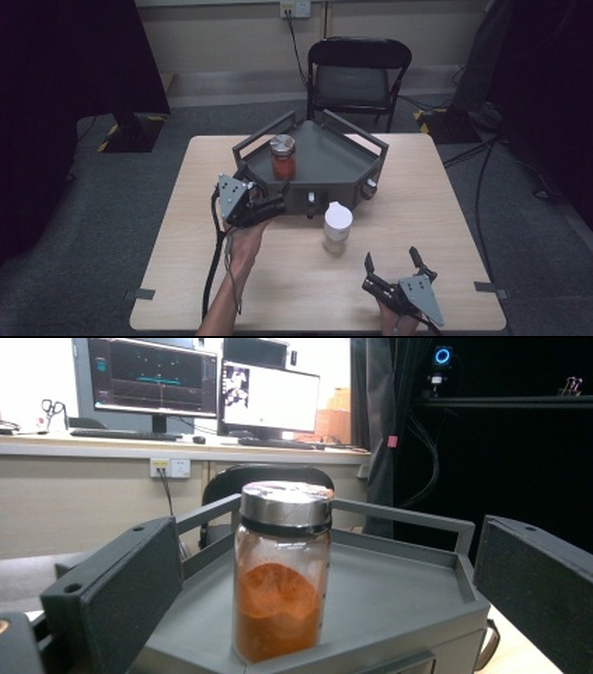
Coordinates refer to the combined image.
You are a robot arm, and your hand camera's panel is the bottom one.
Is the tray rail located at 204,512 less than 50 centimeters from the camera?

Yep.

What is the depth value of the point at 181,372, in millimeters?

1638 millimeters or so.

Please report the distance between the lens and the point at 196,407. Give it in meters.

Around 1.719 meters.

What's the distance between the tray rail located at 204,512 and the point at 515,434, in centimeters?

Best guess: 135.5 centimeters.

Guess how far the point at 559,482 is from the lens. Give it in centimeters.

I'd estimate 108.7 centimeters.

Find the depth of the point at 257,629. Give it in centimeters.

Estimated at 18.7 centimeters.

